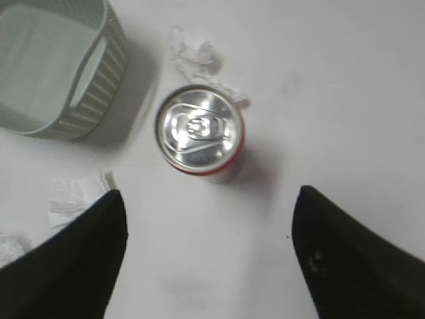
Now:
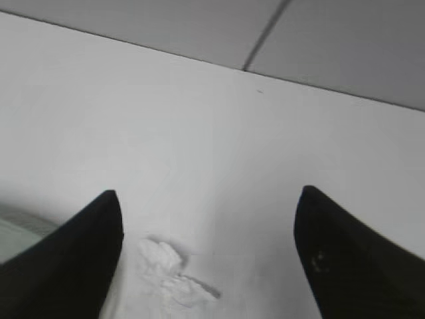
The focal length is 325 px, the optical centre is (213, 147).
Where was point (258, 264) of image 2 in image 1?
[292, 65]
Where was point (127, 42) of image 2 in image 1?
out of view
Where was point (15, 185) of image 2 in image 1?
out of view
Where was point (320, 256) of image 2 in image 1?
on the gripper
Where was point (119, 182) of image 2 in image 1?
out of view
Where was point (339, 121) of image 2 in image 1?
out of view
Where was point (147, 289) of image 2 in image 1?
[180, 81]
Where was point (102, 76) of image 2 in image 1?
out of view
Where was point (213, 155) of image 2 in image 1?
out of view
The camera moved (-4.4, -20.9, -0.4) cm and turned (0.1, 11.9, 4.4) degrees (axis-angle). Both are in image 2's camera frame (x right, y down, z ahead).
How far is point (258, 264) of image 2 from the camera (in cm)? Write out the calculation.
Match in image 1: (292, 65)
Lens distortion: small
Without the rotation = (292, 65) rotated by (-0.1, -11.9, -4.4) degrees = (217, 65)
Parallax in y = 65 - 264 = -199 px
Pixels from centre = 65 - 147 = -82 px
Depth = (focal length * move down - pixels from centre * move ahead) / parallax = (325 * (-20.9) - (-82) * (-0.4)) / (-199) = (-6792.5 - 32.8) / (-199) = -6825.3 / (-199) = 34.3 cm
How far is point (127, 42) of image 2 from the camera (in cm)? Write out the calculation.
Match in image 1: out of view, so can't triangulate
Depth by eye ~ 37.6 cm
